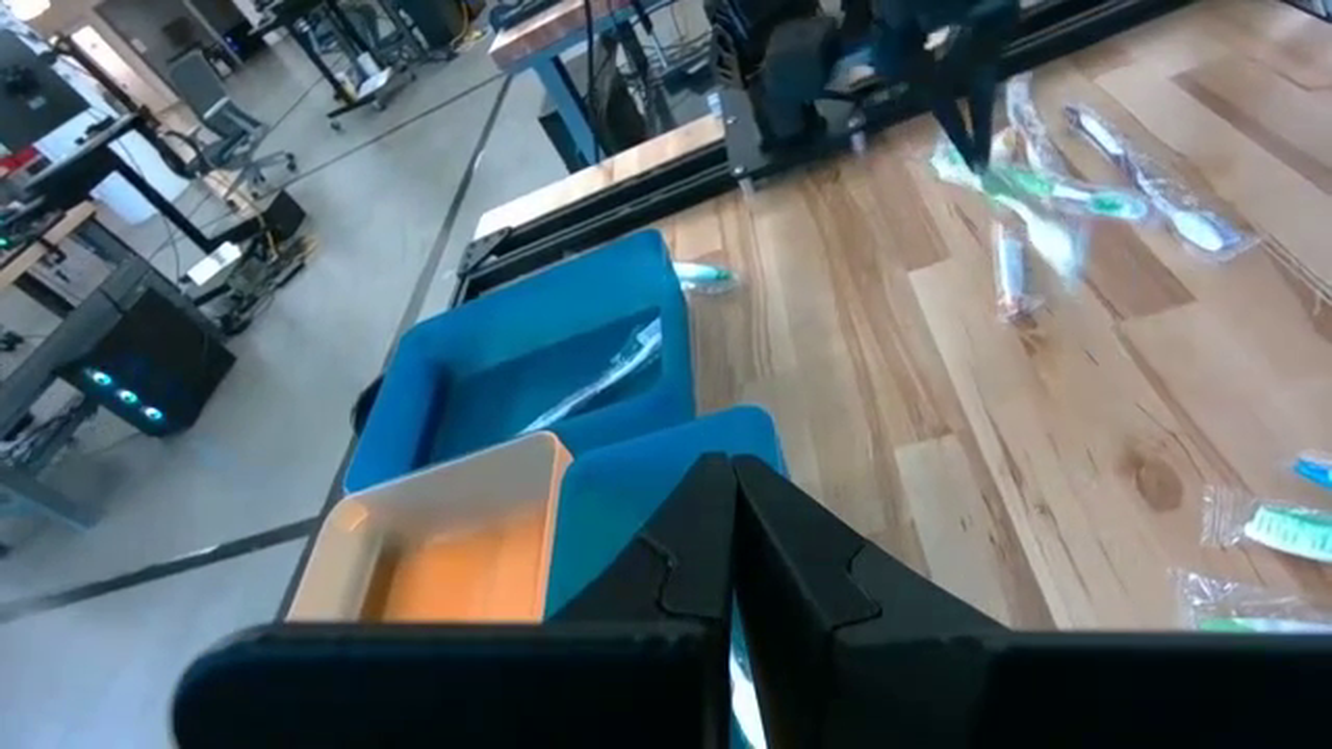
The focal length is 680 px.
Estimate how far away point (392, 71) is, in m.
5.48
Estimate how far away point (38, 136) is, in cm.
326.6
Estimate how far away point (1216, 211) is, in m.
0.39
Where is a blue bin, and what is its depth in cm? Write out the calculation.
Pixel: (617, 485)
Endpoints: (553, 543), (764, 413)
Size in the image = √((764 - 553)² + (543 - 413)²) = 248 px
Actual size ≈ 13.5 cm
Depth = focal length × actual size / size in the image = 680 × 13.5 / 248 = 37.0 cm
